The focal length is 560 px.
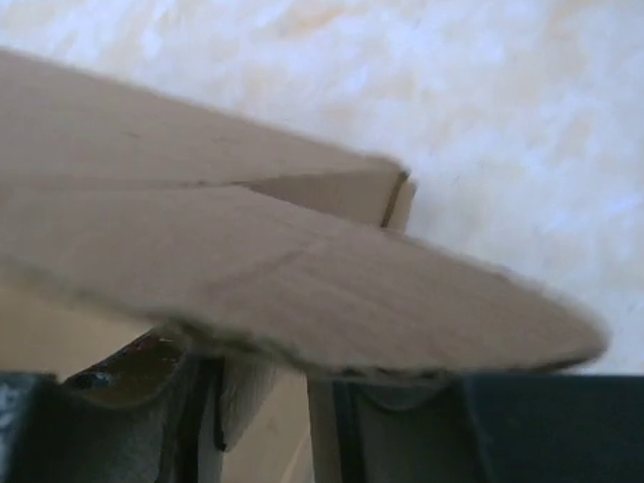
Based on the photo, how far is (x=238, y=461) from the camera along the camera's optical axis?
0.291m

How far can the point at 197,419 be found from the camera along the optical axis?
0.083 metres

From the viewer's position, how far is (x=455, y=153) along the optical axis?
318mm

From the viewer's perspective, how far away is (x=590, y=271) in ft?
0.945

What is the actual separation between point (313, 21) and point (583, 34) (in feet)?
0.537

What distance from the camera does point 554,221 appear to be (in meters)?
0.298

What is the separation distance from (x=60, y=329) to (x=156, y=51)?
197 millimetres

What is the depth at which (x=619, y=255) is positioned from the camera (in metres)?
0.289

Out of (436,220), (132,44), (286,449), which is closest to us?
(286,449)

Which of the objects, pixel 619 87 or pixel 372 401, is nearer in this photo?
pixel 372 401

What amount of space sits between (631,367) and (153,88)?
319 millimetres

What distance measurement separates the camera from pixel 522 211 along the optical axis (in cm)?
30.3

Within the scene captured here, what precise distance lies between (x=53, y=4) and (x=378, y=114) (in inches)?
10.80

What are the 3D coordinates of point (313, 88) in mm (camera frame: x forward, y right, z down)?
(345, -6, -96)

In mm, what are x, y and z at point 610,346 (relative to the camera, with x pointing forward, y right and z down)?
(276, 137, 49)

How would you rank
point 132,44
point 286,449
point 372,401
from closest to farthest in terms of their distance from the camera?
point 372,401 < point 286,449 < point 132,44

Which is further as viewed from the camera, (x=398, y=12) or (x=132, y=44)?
(x=132, y=44)

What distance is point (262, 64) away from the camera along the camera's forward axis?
0.357 metres

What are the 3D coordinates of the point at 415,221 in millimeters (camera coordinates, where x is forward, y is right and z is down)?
(309, 51, -11)

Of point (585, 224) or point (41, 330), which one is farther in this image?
point (41, 330)

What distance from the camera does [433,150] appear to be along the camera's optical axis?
1.052ft

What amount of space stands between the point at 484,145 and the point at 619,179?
70mm

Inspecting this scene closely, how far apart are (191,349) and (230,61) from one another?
0.305m
